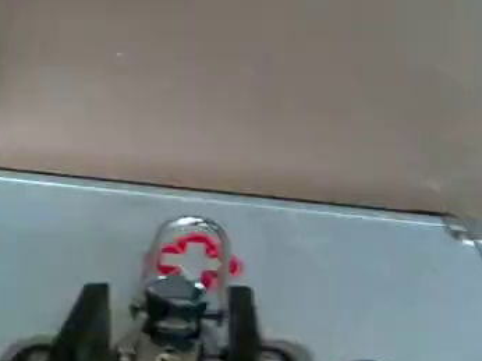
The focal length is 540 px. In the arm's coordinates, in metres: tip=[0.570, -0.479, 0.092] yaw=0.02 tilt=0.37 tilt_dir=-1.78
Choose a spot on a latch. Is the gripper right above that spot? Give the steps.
Latch: pixel (167, 333)
Going straight down, the gripper lands at: (168, 314)
Offset right in the picture ~ 0.001 m
Offset up in the picture ~ 0.002 m
Picture right, in the arm's axes = (cos(yaw), sin(yaw)) = (cos(0.02), sin(0.02)) = (1.000, 0.020)
Picture up, in the arm's axes = (-sin(yaw), cos(yaw)) = (-0.020, 1.000)
Move = offset right * picture right + offset up * picture up = 0.001 * (1.000, 0.020) + 0.002 * (-0.020, 1.000) = (0.001, 0.002) m
Target = tip + move = (0.570, -0.479) + (0.001, 0.002) = (0.571, -0.477) m
Distance to move = sqrt(0.001**2 + 0.002**2) = 0.002 m
Lined up (within 0.02 m)? 0.002 < 0.02, so yes
